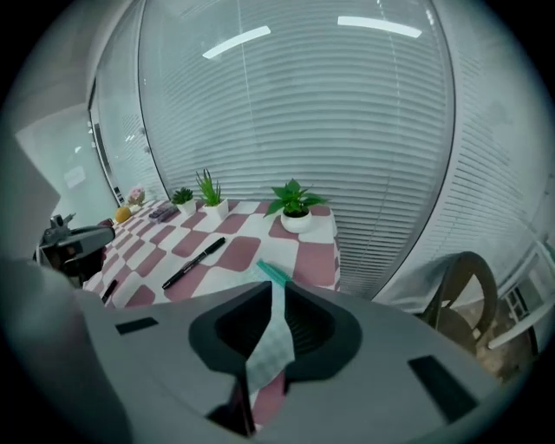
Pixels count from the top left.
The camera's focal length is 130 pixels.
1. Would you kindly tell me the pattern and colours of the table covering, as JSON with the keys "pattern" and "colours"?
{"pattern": "checkered", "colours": ["pink", "white"]}
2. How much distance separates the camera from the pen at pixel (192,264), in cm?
20.7
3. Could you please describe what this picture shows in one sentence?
A wide-angle view from a gripper's camera shows a table with a checkered cloth, holding potted plants, a black pen and a few other items, in front of a window with closed blinds.
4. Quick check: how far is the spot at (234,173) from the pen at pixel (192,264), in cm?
30.7
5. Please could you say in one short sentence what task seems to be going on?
The gripper seems to be handling a pale cloth-like or tissue-like item with a green part at the table.
